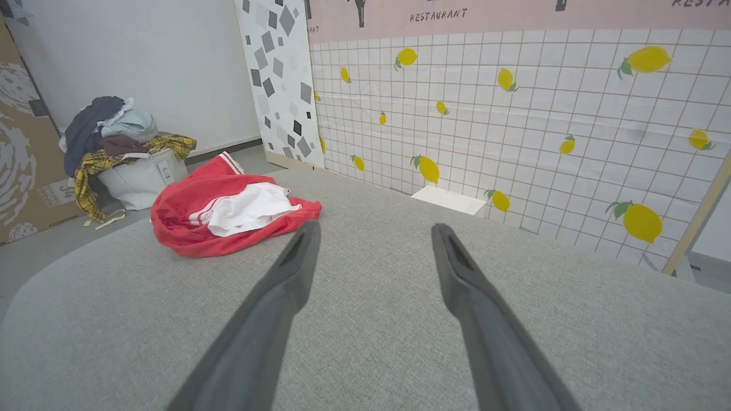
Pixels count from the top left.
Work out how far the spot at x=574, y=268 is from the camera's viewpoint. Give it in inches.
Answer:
The distance between the lens and the spot at x=574, y=268 is 11.8 inches.
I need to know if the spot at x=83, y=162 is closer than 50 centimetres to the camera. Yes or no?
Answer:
no
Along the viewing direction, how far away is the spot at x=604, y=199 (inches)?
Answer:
Looking through the camera, the spot at x=604, y=199 is about 27.0 inches away.
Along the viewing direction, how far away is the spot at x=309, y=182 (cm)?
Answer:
The distance between the lens and the spot at x=309, y=182 is 55.0 centimetres.
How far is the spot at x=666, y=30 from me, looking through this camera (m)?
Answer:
Seen from the camera, the spot at x=666, y=30 lies at a depth of 0.508 metres.
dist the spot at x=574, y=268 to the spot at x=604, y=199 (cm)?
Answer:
The spot at x=574, y=268 and the spot at x=604, y=199 sit about 54.1 centimetres from each other.
